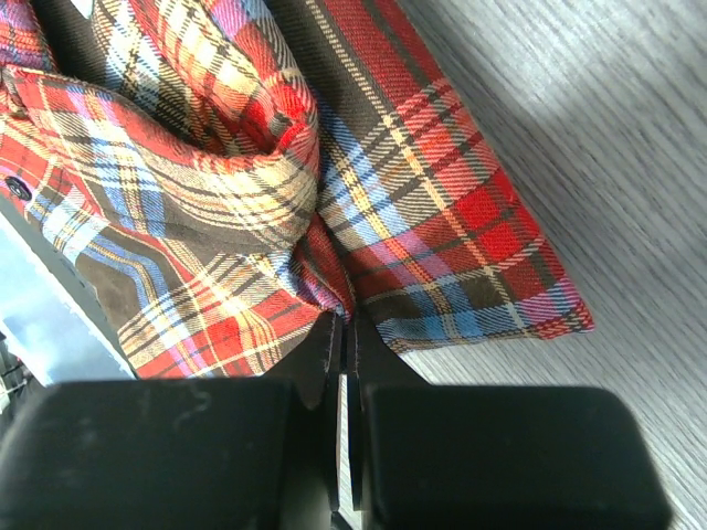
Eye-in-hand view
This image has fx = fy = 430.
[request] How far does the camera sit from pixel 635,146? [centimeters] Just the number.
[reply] 9.3
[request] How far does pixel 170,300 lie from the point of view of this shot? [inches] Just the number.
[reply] 8.1
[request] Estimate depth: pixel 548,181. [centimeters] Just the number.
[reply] 10.7
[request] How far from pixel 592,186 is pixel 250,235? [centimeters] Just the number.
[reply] 8.9
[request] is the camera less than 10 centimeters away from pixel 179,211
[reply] No.
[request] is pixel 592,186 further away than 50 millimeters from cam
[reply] Yes.
